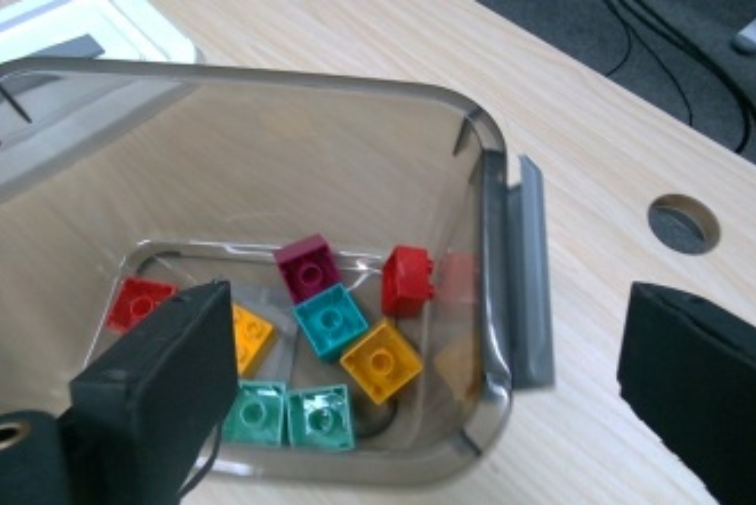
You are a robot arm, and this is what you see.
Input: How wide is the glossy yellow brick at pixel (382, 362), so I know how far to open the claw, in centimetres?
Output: Roughly 3.4 cm
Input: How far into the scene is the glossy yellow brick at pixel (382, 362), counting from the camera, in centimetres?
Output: Roughly 26.7 cm
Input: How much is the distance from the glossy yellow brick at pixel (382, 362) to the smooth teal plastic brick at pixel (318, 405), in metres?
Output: Roughly 0.041 m
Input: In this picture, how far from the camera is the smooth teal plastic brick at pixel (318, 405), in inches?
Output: Roughly 10.3 in
